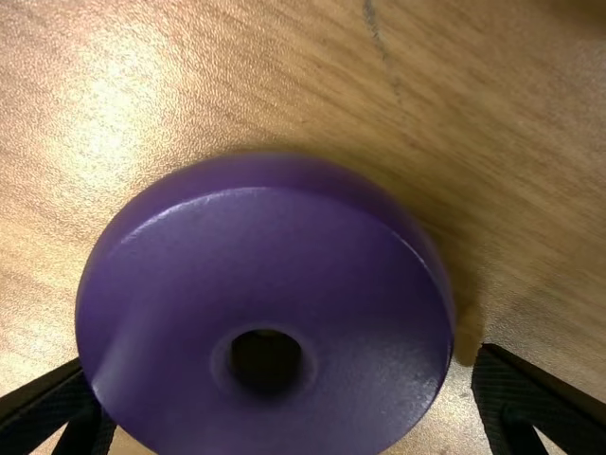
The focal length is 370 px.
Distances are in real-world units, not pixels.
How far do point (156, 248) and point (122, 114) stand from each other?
30mm

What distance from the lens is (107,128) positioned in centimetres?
7.3

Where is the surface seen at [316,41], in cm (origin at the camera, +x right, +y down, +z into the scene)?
(0.4, -3.5, 6.7)

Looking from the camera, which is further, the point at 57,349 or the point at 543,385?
the point at 57,349

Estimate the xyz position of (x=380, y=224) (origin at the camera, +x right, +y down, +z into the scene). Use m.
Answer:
(0.014, -0.001, 0.061)

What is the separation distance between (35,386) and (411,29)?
0.319 ft

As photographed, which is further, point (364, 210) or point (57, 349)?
point (57, 349)

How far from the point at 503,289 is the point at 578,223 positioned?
2.2cm

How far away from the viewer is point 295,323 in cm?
6.8

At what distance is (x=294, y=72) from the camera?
6.9cm

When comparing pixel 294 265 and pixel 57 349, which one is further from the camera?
pixel 57 349

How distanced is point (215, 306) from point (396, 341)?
35 mm

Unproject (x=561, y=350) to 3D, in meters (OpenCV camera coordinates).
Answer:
(0.071, 0.032, 0.097)

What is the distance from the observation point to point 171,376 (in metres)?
0.072

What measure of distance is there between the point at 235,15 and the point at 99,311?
0.059m

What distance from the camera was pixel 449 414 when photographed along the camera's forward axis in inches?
4.18

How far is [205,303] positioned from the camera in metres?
0.065

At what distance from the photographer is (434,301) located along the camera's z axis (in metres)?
0.067

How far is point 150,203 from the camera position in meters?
0.062

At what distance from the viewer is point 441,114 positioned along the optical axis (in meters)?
0.073
